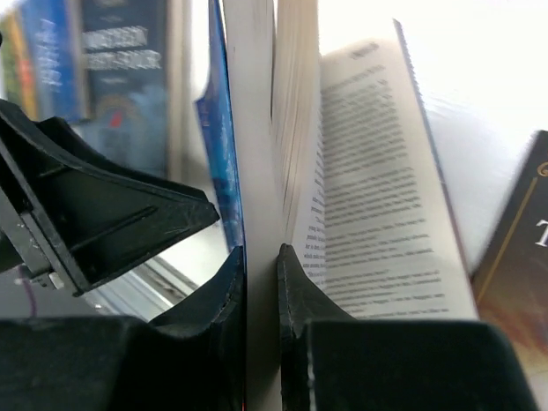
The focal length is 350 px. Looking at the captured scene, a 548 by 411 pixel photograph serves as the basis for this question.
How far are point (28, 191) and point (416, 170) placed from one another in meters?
0.21

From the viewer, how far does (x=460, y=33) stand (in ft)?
0.62

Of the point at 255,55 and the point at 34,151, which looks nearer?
the point at 255,55

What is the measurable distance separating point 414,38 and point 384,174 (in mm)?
82

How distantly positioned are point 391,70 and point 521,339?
172 mm

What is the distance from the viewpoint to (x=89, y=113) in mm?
348

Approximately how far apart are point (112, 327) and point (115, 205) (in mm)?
168

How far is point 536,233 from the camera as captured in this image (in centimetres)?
18.0

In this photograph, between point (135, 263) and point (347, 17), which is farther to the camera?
point (347, 17)

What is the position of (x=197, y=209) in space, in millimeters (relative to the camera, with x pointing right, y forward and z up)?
(-45, 206, -2)

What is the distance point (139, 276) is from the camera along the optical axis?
39.1 cm

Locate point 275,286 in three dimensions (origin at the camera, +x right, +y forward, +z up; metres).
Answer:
(0.000, 0.124, -0.029)

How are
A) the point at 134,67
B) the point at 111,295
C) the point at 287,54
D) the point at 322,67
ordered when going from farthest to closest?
the point at 111,295 > the point at 134,67 > the point at 322,67 > the point at 287,54

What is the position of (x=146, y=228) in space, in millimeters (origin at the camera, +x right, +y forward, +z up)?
(-71, 195, -13)

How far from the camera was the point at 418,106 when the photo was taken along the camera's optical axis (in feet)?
0.68

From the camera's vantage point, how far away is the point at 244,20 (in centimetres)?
13.0

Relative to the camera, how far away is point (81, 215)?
0.593 ft

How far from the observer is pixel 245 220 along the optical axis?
123mm

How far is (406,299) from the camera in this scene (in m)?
0.23

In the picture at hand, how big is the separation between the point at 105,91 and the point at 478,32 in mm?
306

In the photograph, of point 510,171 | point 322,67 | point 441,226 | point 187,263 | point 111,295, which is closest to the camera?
point 510,171

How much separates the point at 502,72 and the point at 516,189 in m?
0.06
